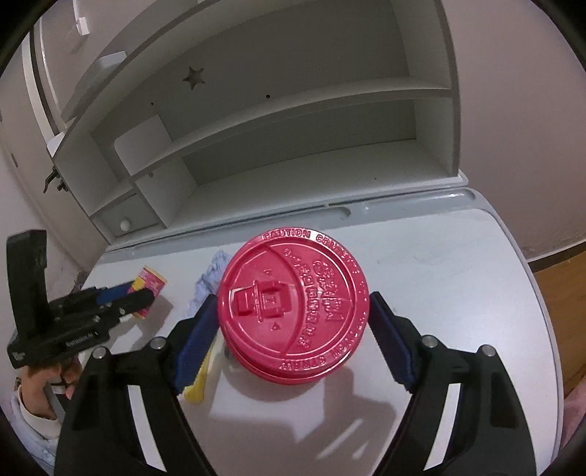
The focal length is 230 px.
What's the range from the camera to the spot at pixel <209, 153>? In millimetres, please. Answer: 434 mm
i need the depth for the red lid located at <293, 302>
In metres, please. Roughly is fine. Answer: 0.11 m
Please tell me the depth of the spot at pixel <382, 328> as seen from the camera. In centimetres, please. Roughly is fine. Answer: 9 cm
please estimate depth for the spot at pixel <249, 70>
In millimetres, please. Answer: 305 mm
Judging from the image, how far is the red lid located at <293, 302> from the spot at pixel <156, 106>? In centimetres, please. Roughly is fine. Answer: 50 cm
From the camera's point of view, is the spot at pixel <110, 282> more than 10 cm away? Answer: Yep
